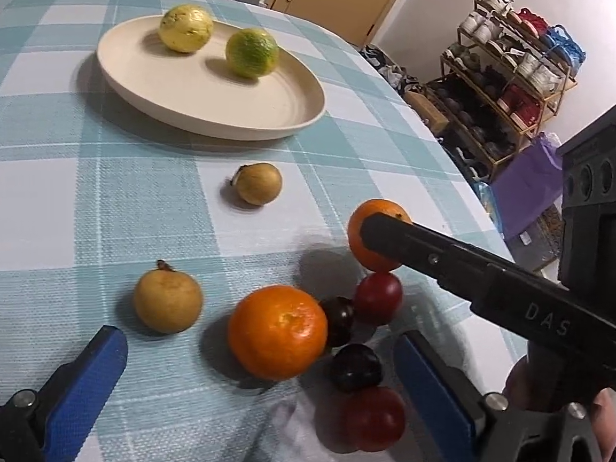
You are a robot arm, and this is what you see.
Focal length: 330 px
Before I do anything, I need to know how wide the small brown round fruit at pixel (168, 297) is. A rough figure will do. Around 0.03m.
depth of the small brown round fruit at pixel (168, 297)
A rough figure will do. Around 0.12m.
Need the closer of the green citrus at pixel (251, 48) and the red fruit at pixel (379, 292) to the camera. The red fruit.
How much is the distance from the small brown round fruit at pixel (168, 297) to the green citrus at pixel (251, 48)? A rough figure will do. Around 0.23m.
